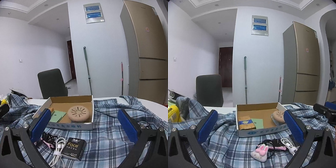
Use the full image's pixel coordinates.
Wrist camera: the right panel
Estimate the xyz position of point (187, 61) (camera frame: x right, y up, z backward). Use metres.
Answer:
(-1.629, 0.597, -1.454)

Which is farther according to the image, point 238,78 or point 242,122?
point 238,78

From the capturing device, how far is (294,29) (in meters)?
0.827

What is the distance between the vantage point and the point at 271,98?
4.900 feet

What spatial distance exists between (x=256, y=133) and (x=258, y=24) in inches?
65.87

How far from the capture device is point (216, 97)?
101.1cm

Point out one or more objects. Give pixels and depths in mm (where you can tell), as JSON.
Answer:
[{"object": "black hair tie", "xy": [270, 142]}, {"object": "pink clip", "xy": [277, 148], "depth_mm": 161}, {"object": "open cardboard box", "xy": [257, 131], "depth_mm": 230}, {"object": "gold-and-blue packet", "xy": [246, 123], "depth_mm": 271}, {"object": "plush bunny", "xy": [261, 153], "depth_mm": 139}]

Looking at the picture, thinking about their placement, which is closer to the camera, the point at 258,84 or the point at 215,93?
the point at 215,93

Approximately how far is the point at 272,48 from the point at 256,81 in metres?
0.690

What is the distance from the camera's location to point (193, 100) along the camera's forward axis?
22.4 cm

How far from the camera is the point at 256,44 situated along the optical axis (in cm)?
131.2

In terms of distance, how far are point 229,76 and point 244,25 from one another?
2963 millimetres

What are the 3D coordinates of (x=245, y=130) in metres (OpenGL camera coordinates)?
(-0.021, -0.155, -0.236)

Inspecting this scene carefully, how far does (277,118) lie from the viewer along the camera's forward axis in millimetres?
276

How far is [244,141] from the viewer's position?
0.211 meters

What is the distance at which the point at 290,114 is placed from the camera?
0.091 metres

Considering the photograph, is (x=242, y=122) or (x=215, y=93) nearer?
(x=242, y=122)

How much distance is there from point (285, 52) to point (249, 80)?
0.838m
